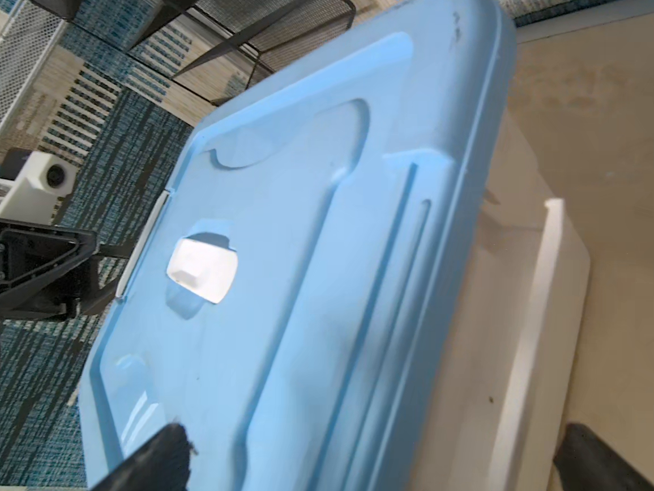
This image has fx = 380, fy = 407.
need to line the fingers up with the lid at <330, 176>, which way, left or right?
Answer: left
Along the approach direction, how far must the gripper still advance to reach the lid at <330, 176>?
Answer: 7.5 centimeters
